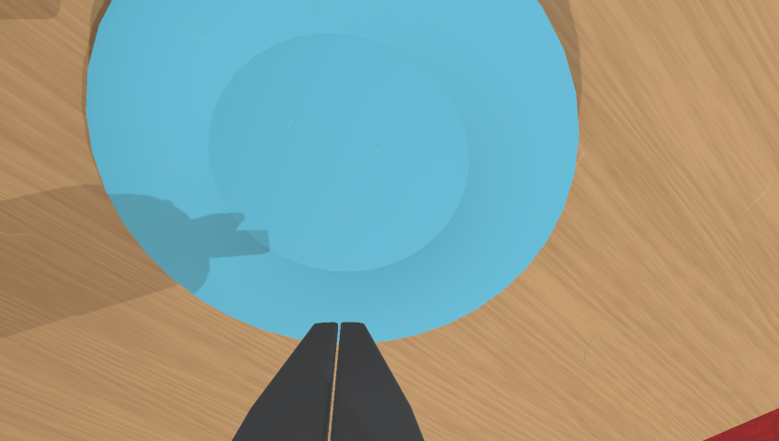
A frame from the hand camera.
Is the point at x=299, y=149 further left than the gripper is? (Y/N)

Y

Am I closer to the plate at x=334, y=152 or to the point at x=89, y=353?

the plate

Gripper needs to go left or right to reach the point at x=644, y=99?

right

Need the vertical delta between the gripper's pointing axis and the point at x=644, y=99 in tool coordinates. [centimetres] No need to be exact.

up by 4 cm

